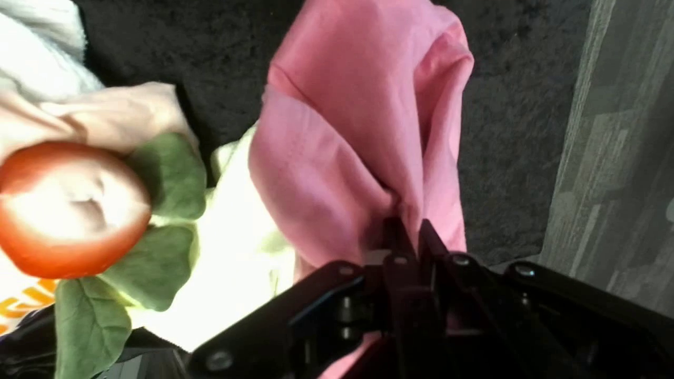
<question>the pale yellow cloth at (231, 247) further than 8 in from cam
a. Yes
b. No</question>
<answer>a</answer>
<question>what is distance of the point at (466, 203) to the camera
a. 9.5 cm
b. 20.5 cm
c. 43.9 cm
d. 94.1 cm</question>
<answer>c</answer>
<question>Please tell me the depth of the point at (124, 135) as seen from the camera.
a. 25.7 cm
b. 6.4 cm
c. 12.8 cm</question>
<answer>a</answer>
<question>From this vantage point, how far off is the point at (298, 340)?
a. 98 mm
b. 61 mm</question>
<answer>a</answer>
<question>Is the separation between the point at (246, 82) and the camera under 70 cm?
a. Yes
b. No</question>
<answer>a</answer>
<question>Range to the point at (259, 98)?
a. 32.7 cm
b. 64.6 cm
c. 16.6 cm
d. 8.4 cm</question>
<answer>a</answer>
